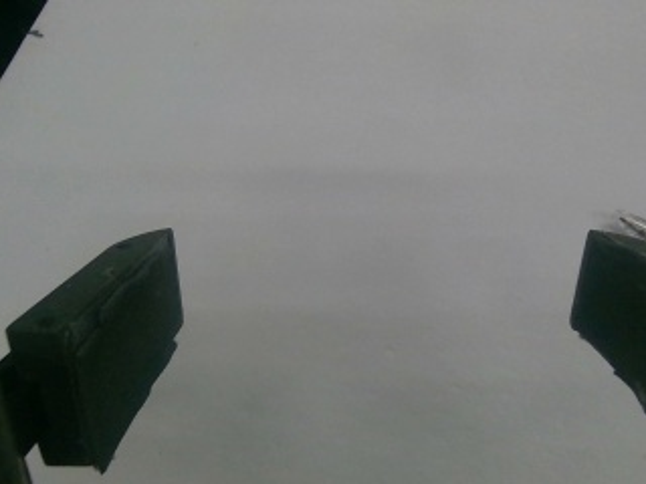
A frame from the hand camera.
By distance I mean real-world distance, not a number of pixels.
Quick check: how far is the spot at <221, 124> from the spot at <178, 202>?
My estimate is 43 mm.
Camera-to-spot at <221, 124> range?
Roughly 184 mm from the viewpoint.
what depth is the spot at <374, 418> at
It's 121 mm away.
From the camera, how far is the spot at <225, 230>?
Its depth is about 154 mm.
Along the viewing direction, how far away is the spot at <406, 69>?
The depth is 209 mm.
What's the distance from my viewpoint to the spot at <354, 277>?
Maybe 146 mm.
